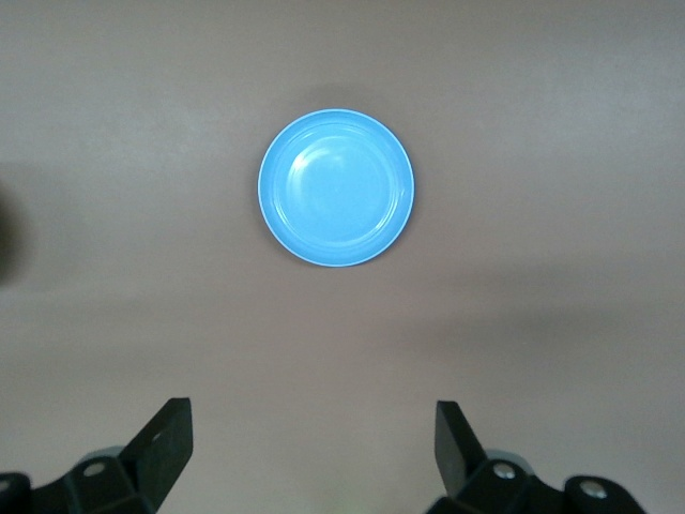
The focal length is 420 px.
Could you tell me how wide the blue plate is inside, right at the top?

About 0.182 m.

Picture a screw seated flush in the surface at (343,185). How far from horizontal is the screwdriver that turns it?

About 89 degrees.

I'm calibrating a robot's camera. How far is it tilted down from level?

About 81 degrees.

